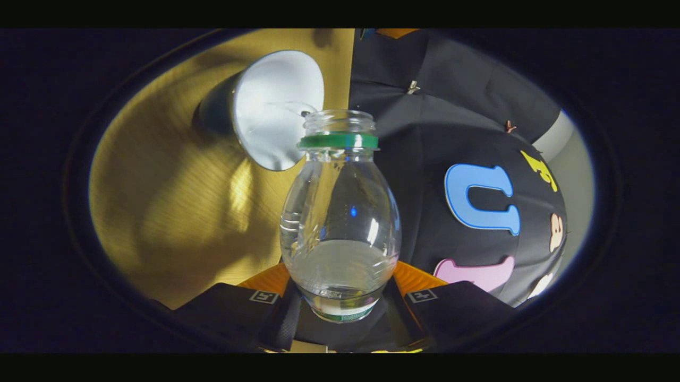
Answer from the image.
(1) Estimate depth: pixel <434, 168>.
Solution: Its depth is about 0.490 m.
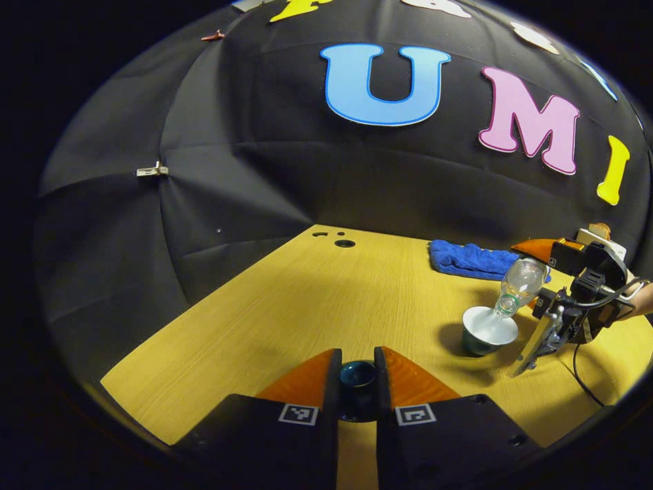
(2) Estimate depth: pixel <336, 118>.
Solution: Its depth is about 0.476 m.
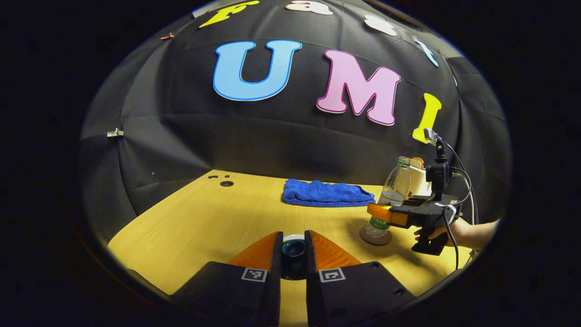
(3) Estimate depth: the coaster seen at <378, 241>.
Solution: Its depth is about 0.252 m.
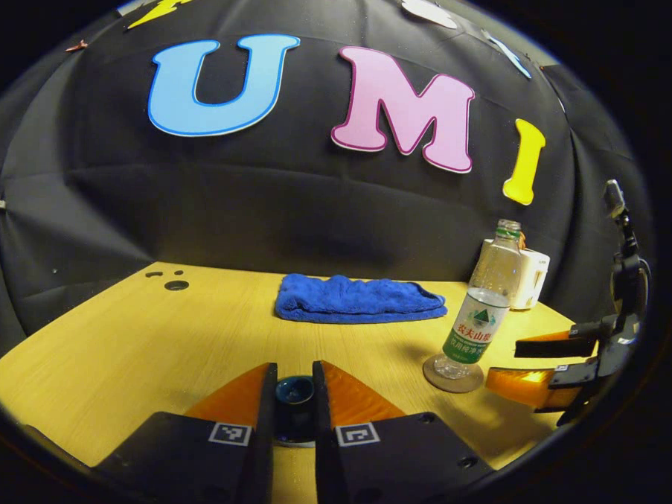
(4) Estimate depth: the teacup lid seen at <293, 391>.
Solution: Its depth is about 0.108 m.
